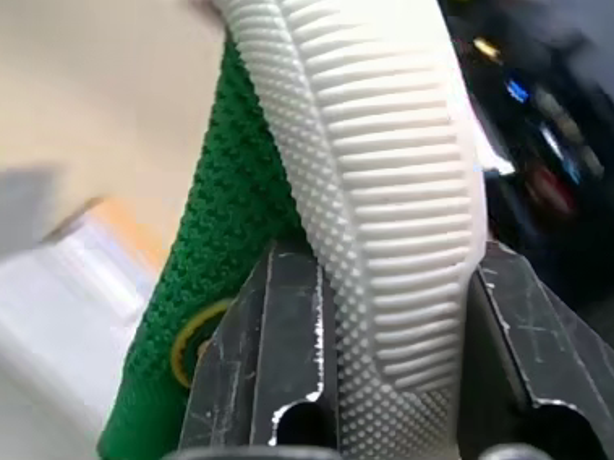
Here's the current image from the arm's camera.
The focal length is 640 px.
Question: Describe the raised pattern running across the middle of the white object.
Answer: Parallel raised ridges

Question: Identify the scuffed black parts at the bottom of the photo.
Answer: They are the fingers of the gripper.

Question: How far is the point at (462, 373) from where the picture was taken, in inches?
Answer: ~3.1 inches

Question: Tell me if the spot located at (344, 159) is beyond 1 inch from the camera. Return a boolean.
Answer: true

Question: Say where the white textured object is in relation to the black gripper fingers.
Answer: Between the gripper fingers

